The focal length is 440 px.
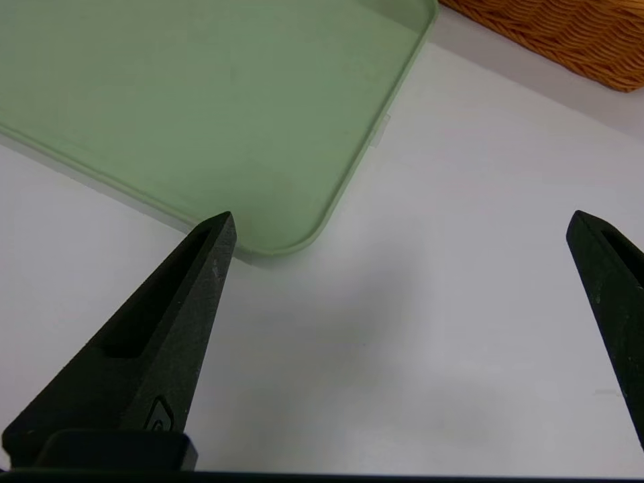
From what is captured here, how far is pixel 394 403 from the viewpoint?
0.777 feet

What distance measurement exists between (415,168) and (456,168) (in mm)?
30

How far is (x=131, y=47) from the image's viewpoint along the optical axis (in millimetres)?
310

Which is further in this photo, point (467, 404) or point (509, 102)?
point (509, 102)

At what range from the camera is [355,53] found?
325mm

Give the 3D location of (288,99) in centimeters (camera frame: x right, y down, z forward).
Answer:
(-2.2, -9.8, 30.5)

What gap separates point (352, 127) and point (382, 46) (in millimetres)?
80

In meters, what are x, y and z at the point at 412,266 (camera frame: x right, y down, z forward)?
(0.057, 0.016, 0.267)

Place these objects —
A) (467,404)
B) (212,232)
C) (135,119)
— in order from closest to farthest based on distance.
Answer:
(212,232)
(467,404)
(135,119)

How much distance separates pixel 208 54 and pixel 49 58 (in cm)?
10.0

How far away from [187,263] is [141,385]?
37 mm

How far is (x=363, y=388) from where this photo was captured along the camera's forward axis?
239mm

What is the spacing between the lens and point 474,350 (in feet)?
0.82

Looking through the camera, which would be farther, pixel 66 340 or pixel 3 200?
pixel 3 200

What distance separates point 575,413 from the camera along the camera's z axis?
240mm

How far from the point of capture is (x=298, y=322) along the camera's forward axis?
0.25 m

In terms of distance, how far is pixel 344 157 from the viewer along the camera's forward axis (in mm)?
291

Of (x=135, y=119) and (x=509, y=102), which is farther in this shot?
(x=509, y=102)

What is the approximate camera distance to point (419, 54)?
333 millimetres

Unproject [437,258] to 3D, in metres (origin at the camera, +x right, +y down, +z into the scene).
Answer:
(0.074, 0.011, 0.270)

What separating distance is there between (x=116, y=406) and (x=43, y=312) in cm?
21.4

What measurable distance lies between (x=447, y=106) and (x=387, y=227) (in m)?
0.11

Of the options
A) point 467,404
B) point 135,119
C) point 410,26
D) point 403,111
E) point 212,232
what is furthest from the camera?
point 410,26
